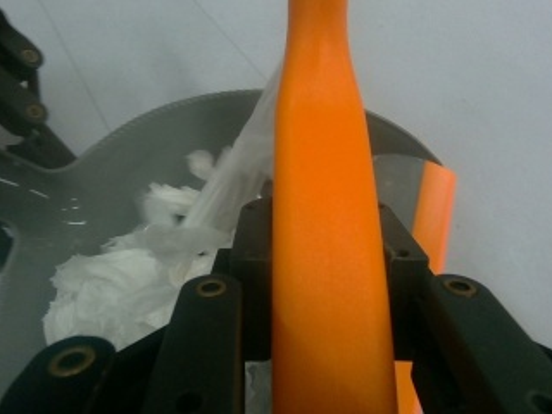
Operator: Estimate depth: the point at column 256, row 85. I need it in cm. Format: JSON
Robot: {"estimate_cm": 21.9}
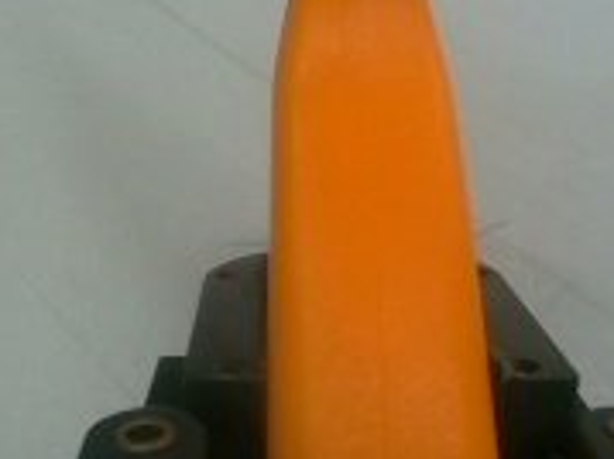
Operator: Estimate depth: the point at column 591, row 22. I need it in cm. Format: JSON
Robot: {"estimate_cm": 22.4}
